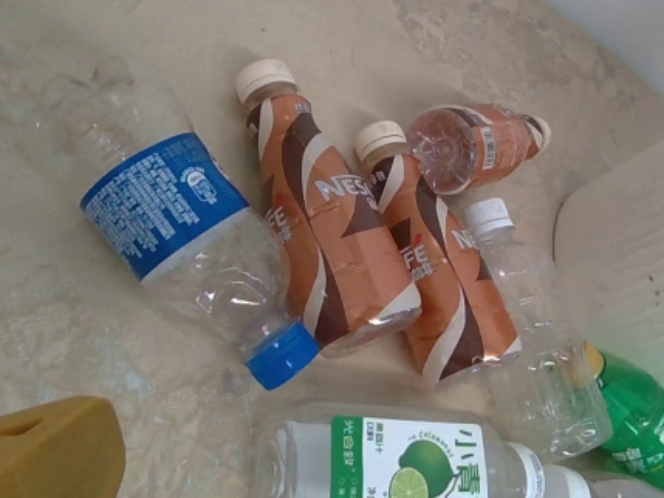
- Scanning the photo bottom row first and moving up, which gets encountered earlier, the brown bottle at x=352, y=289 or the blue-labelled bottle at x=118, y=139?
- The brown bottle.
- To swap the green bottle at x=655, y=444 and the blue-labelled bottle at x=118, y=139, which way should someone at the camera slide the blue-labelled bottle at x=118, y=139, left or right?
- Right.
- Scrolling through this picture from its lower end, which of the blue-labelled bottle at x=118, y=139 or the brown bottle at x=352, y=289 do you come across first?
- The brown bottle.
- After turning the image 90 degrees counterclockwise, is the brown bottle at x=352, y=289 above or below the blue-labelled bottle at x=118, y=139?
- Above.
- Drawing a vertical line through the white cap at x=259, y=73, how many of the green bottle at x=655, y=444 and the white cap at x=259, y=73 lie strictly to its left in the picture: none or one?
- None.
